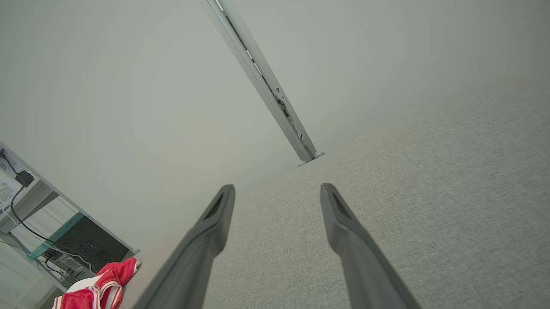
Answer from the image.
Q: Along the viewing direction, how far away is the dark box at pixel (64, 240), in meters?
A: 1.233m
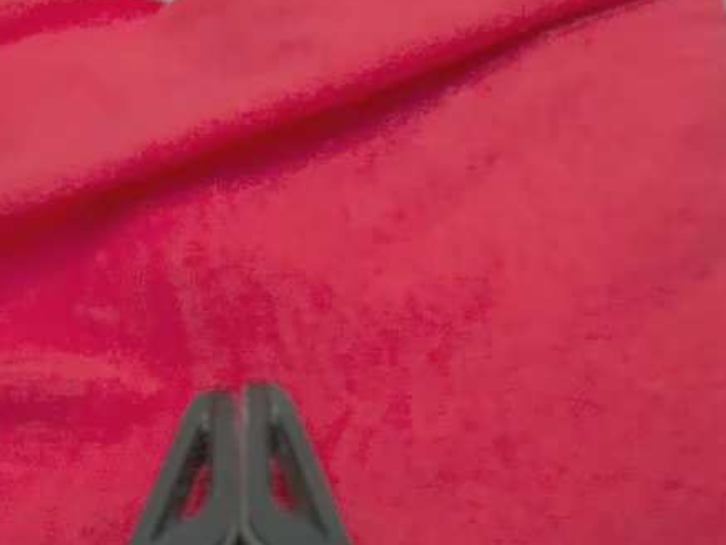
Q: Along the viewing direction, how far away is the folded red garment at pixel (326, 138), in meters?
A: 0.133m
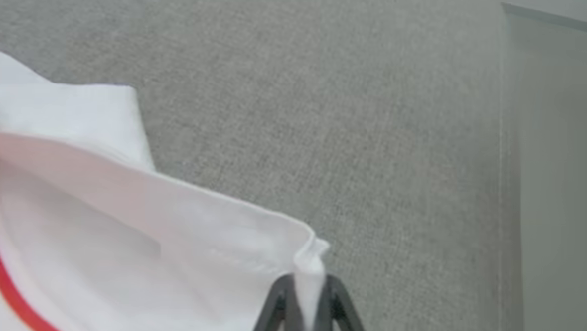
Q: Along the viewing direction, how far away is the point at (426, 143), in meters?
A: 0.221m
